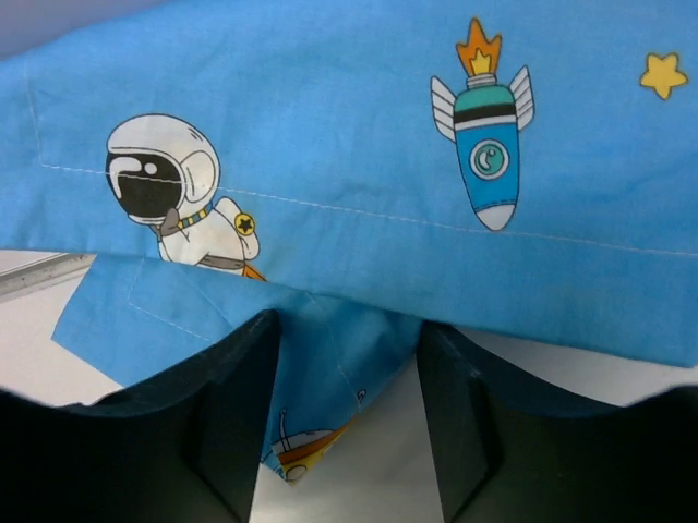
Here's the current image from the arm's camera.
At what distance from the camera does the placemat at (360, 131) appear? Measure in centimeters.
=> Maybe 12.4 cm.
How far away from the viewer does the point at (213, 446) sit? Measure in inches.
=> 3.3 in from the camera.
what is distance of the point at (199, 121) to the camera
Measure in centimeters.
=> Around 13.0 cm.
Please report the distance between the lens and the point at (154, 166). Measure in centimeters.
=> Roughly 13.3 cm from the viewpoint.
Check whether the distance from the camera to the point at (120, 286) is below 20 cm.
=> yes
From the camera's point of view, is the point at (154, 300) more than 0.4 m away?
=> no
